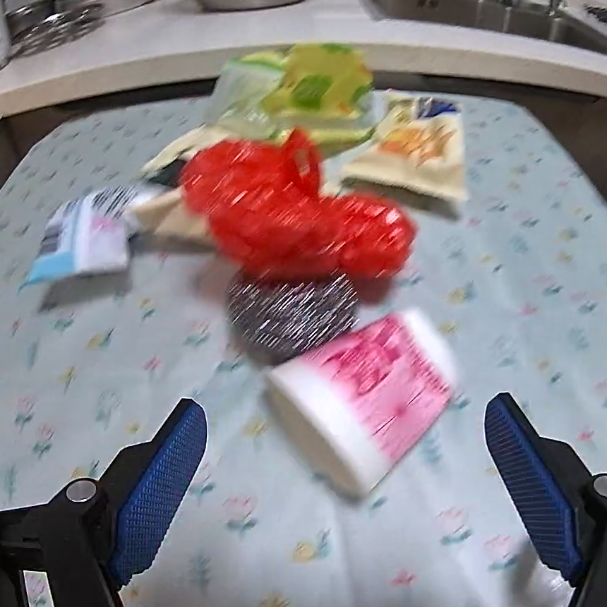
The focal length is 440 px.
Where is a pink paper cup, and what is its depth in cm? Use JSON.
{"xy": [366, 396], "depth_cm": 19.5}
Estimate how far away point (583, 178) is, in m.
0.41
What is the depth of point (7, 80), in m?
0.47
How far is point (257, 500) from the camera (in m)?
0.20
